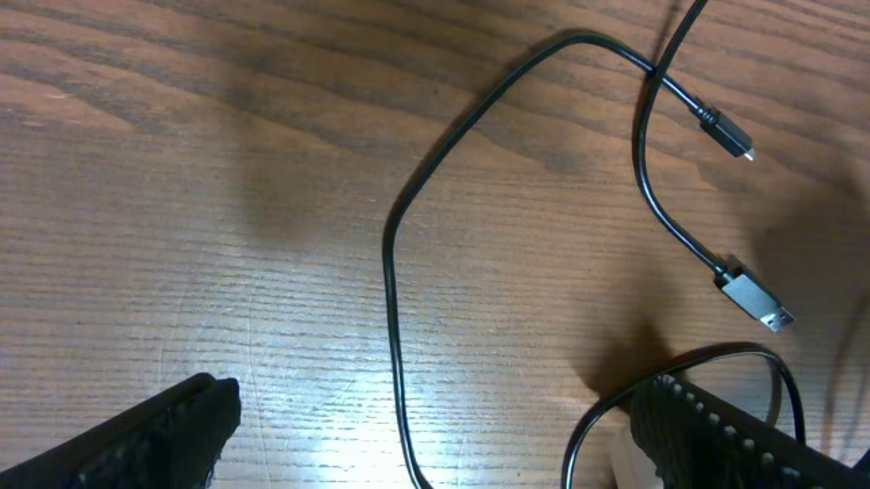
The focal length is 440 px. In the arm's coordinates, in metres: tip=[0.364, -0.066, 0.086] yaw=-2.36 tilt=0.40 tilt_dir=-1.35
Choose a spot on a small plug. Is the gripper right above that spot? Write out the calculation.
Small plug: pixel (717, 124)
Spot straight below the gripper: (386, 298)
Gap right in the picture ≈ 0.151 m
Gap up in the picture ≈ 0.078 m
Picture right, in the arm's axes = (cos(yaw), sin(yaw)) = (cos(-2.36), sin(-2.36)) = (-0.710, -0.704)
Picture up, in the arm's axes = (-sin(yaw), cos(yaw)) = (0.704, -0.710)
Move = gap right × picture right + gap up × picture up = 0.151 × (-0.710, -0.704) + 0.078 × (0.704, -0.710) = (-0.052, -0.162) m
Target = tip + move = (0.364, -0.066) + (-0.052, -0.162) = (0.312, -0.228) m
Distance to move = √((-0.052)² + (-0.162)²) = 0.170 m
Lined up (within 0.02 m)? 0.170 ≥ 0.02, so no
